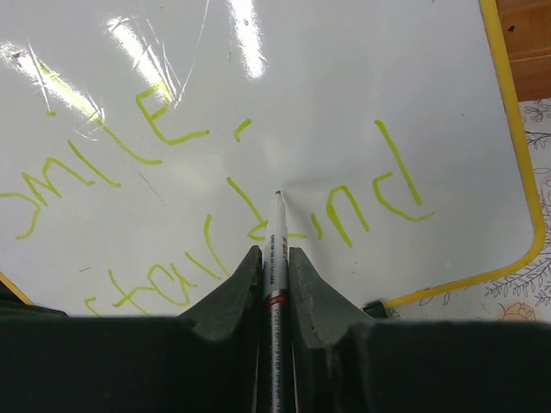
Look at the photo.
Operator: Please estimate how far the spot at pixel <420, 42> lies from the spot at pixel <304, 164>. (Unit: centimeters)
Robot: 7.9
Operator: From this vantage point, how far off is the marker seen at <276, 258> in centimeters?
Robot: 12.5
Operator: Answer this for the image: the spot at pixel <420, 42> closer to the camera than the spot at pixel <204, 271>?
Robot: Yes.
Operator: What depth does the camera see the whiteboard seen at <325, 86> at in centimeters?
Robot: 18.0
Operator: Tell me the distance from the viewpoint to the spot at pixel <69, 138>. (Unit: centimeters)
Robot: 20.9
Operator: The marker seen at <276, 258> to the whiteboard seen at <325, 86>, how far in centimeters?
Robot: 9.6
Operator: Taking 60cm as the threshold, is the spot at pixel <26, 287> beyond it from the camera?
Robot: No.
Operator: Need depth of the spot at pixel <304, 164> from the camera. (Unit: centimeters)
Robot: 20.1
